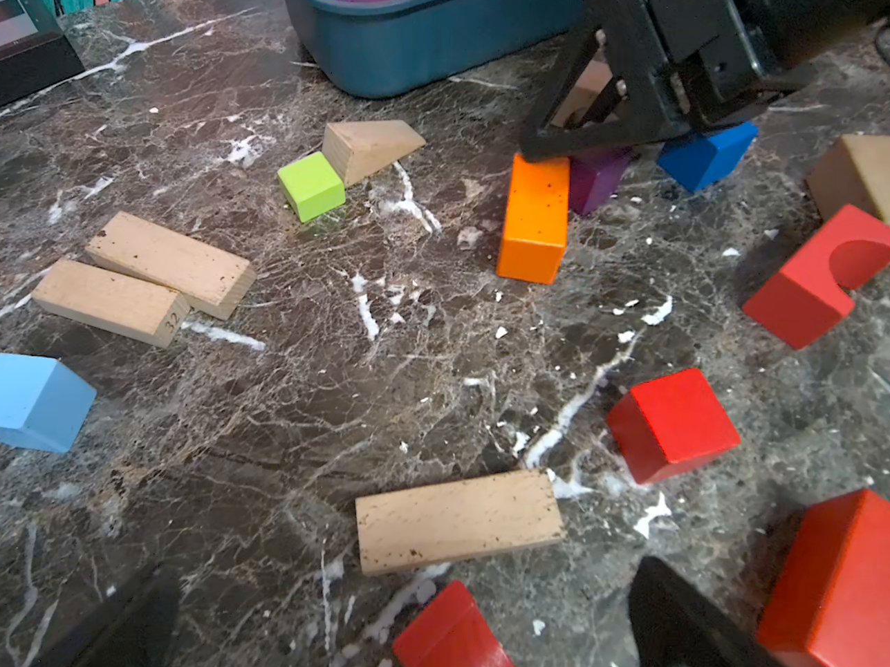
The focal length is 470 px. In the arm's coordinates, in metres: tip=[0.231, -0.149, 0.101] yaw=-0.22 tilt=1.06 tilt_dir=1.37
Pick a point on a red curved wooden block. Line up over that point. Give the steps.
Red curved wooden block: pixel (465, 664)
Going straight down, the gripper lands at: (411, 614)
Gap right in the picture: about 0.018 m
Gap up in the picture: about -0.015 m
Picture right, in the arm's axes = (cos(yaw), sin(yaw)) = (cos(-0.22), sin(-0.22)) = (0.976, -0.218)
Picture up, in the arm's axes = (-sin(yaw), cos(yaw)) = (0.218, 0.976)
Move = gap right * picture right + gap up * picture up = 0.018 * (0.976, -0.218) + (-0.015) * (0.218, 0.976) = (0.014, -0.019) m
Target = tip + move = (0.231, -0.149) + (0.014, -0.019) = (0.245, -0.168) m
Length of the move = sqrt(0.014^2 + (-0.019)^2) = 0.024 m
Lined up before moving (within 0.02 m)? 0.024 >= 0.02, so no
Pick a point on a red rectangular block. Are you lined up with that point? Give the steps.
Red rectangular block: pixel (863, 605)
Going straight down, the gripper lands at: (411, 614)
Gap right in the picture: about 0.139 m
Gap up in the picture: about -0.001 m
Picture right, in the arm's axes = (cos(yaw), sin(yaw)) = (cos(-0.22), sin(-0.22)) = (0.976, -0.218)
Picture up, in the arm's axes = (-sin(yaw), cos(yaw)) = (0.218, 0.976)
Move = gap right * picture right + gap up * picture up = 0.139 * (0.976, -0.218) + (-0.001) * (0.218, 0.976) = (0.135, -0.031) m
Target = tip + move = (0.231, -0.149) + (0.135, -0.031) = (0.366, -0.180) m
Length of the move = sqrt(0.135^2 + (-0.031)^2) = 0.139 m
Lined up (within 0.02 m)? 0.139 >= 0.02, so no
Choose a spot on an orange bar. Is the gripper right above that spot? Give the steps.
Orange bar: pixel (534, 222)
Going straight down, the gripper lands at: (411, 614)
Gap right in the picture: about 0.063 m
Gap up in the picture: about 0.150 m
Picture right, in the arm's axes = (cos(yaw), sin(yaw)) = (cos(-0.22), sin(-0.22)) = (0.976, -0.218)
Picture up, in the arm's axes = (-sin(yaw), cos(yaw)) = (0.218, 0.976)
Move = gap right * picture right + gap up * picture up = 0.063 * (0.976, -0.218) + 0.150 * (0.218, 0.976) = (0.094, 0.133) m
Target = tip + move = (0.231, -0.149) + (0.094, 0.133) = (0.325, -0.016) m
Length of the move = sqrt(0.094^2 + 0.133^2) = 0.163 m
Lined up (within 0.02 m)? 0.163 >= 0.02, so no
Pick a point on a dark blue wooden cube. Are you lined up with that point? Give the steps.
Dark blue wooden cube: pixel (704, 153)
Going straight down, the gripper lands at: (411, 614)
Gap right in the picture: about 0.161 m
Gap up in the picture: about 0.197 m
Picture right, in the arm's axes = (cos(yaw), sin(yaw)) = (cos(-0.22), sin(-0.22)) = (0.976, -0.218)
Picture up, in the arm's axes = (-sin(yaw), cos(yaw)) = (0.218, 0.976)
Move = gap right * picture right + gap up * picture up = 0.161 * (0.976, -0.218) + 0.197 * (0.218, 0.976) = (0.200, 0.157) m
Target = tip + move = (0.231, -0.149) + (0.200, 0.157) = (0.431, 0.008) m
Length of the move = sqrt(0.200^2 + 0.157^2) = 0.254 m
Lined up (within 0.02 m)? 0.254 >= 0.02, so no
